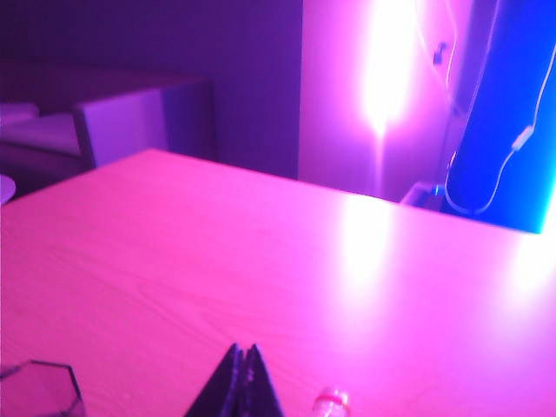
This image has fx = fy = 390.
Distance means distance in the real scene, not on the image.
The distance of the point at 105,318 from the point at 277,102 is about 1586 mm.
The depth of the point at 252,107 is 2003 mm.
In this image, the depth of the point at 241,281 is roughly 541 mm.
